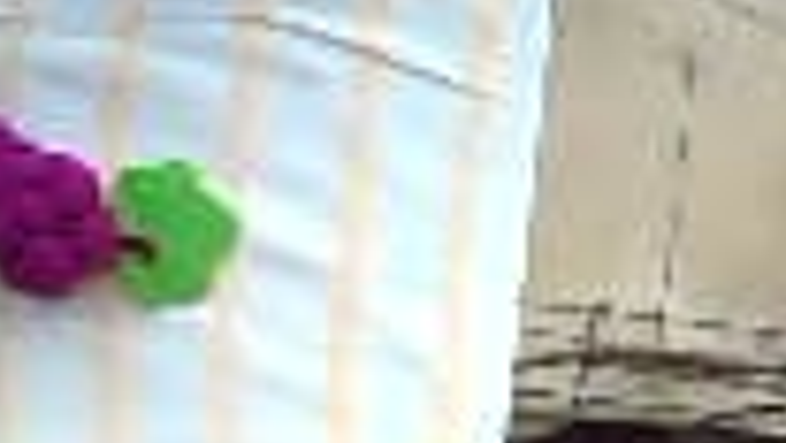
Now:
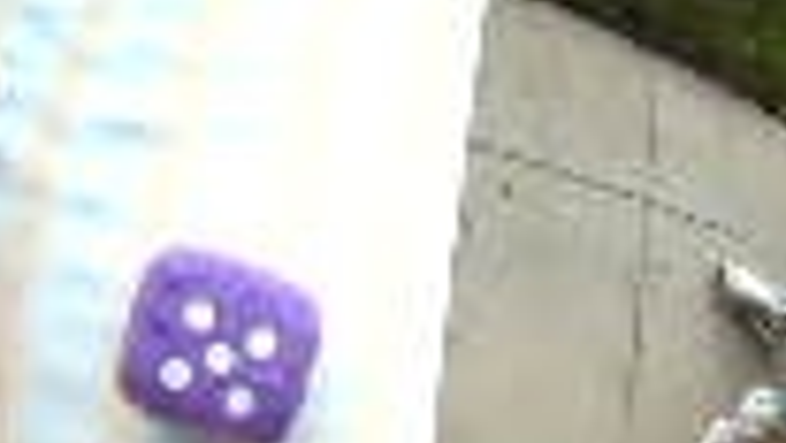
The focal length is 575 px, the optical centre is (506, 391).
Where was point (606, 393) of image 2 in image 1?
[658, 164]
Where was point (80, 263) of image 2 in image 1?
out of view
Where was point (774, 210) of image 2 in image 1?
out of view
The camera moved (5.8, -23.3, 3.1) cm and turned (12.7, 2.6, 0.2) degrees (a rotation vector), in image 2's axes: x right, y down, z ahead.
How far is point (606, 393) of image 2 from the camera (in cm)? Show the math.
In image 1: (658, 164)
Lens distortion: too large to triangulate
Depth by eye: about 127.2 cm
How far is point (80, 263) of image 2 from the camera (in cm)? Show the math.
In image 1: out of view, so can't triangulate
Depth by eye: about 23.8 cm
